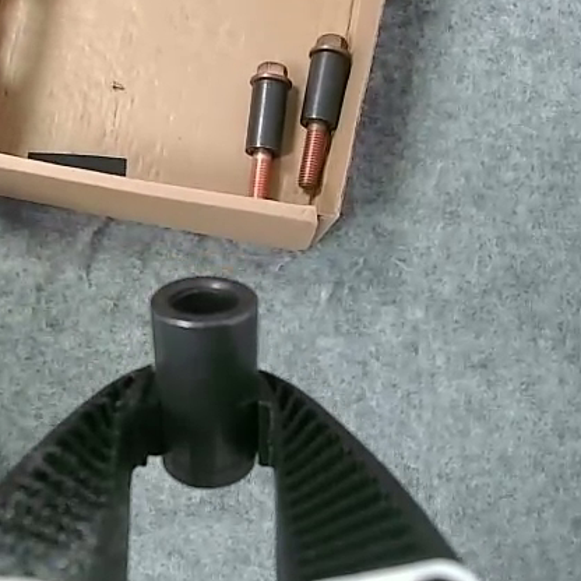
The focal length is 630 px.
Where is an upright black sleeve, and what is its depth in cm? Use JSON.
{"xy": [206, 373], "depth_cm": 12.1}
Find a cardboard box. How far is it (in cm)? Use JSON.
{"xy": [90, 186], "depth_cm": 26.1}
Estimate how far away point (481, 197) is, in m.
0.318
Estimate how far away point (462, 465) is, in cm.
30.5
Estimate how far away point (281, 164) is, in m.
0.322
